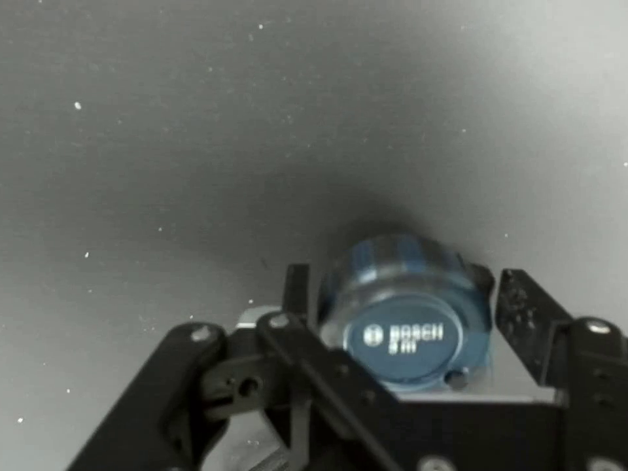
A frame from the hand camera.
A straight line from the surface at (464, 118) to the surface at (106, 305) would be 16.7 cm long.
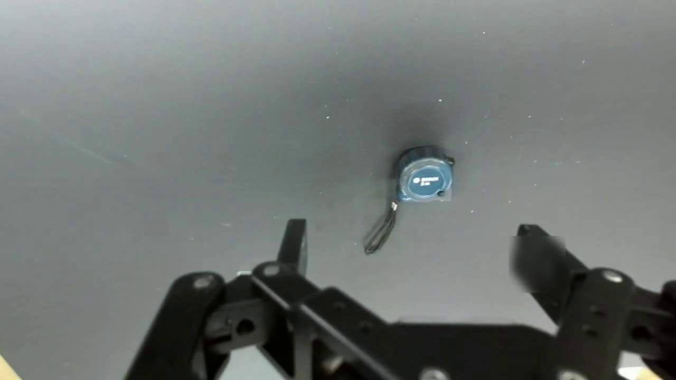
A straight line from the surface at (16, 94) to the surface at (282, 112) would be 28.2 cm long.
